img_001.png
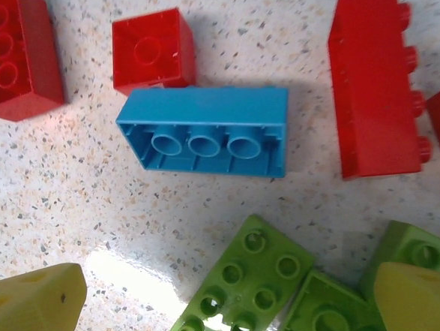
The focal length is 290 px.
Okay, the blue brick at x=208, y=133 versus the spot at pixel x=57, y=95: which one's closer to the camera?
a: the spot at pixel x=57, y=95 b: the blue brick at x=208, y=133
b
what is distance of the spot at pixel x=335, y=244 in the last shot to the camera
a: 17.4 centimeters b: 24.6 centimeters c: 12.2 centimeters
c
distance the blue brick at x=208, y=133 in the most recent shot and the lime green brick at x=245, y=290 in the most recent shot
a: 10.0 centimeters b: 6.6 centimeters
b
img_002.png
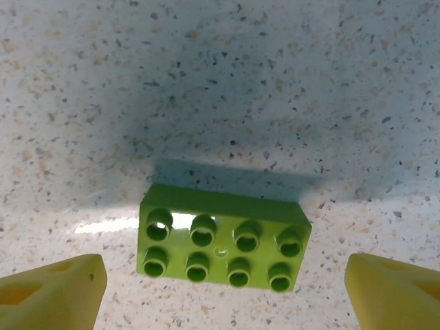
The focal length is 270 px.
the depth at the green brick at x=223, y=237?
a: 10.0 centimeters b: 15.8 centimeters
a
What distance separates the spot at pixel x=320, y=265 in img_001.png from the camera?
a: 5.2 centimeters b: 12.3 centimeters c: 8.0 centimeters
b
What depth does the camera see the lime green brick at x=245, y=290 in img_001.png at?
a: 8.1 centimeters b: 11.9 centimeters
b
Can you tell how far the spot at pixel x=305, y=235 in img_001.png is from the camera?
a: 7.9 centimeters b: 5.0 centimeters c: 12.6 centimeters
c
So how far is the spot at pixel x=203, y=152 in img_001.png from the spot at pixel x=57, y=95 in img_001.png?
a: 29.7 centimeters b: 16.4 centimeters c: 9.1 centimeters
c
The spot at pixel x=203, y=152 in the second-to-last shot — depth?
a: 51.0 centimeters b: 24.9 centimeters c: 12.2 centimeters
c
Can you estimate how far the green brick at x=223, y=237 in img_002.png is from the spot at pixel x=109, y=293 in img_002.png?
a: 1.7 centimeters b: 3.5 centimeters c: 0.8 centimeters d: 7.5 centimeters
d
